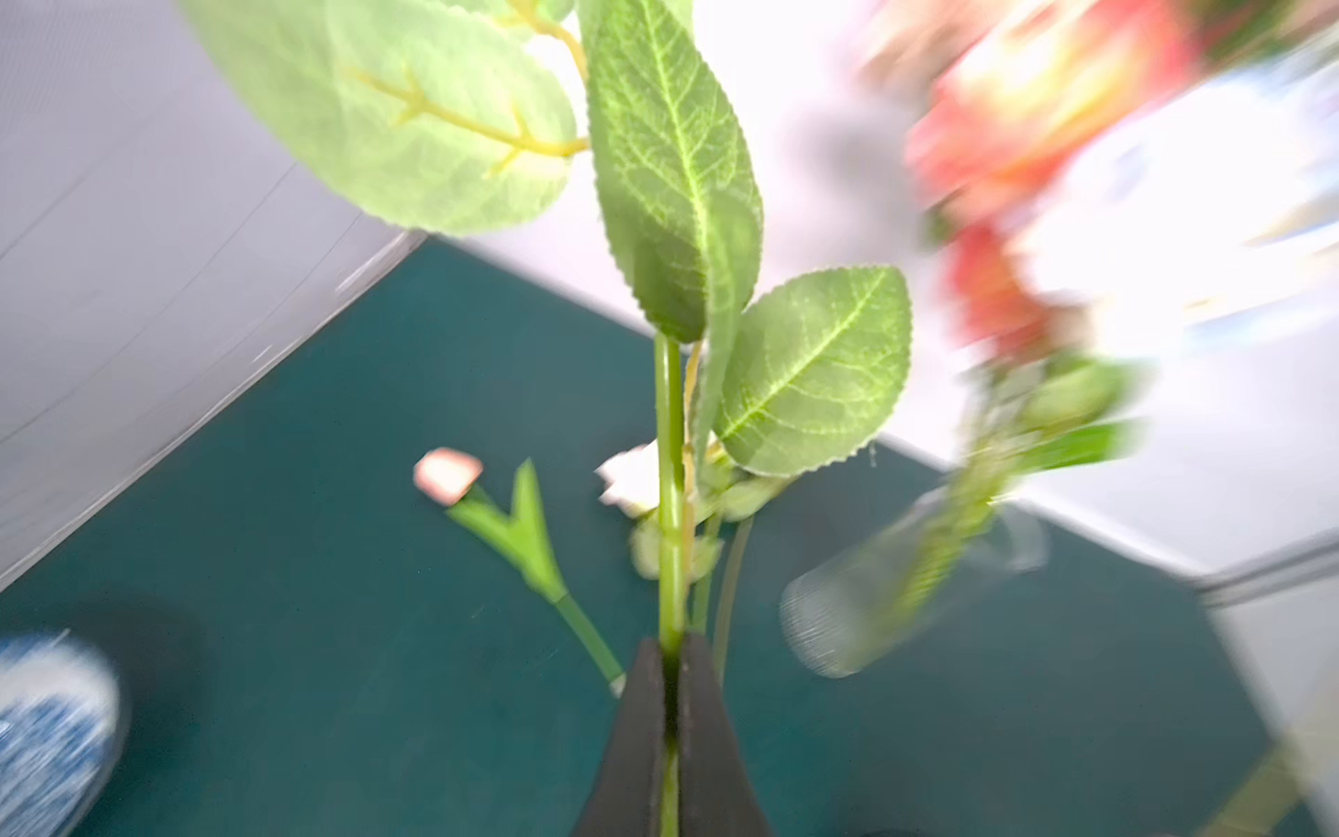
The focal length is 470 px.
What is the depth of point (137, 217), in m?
0.33
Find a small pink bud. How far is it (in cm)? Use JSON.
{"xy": [448, 473], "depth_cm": 41.8}
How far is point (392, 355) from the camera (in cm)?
49.0
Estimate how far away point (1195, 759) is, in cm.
46.7
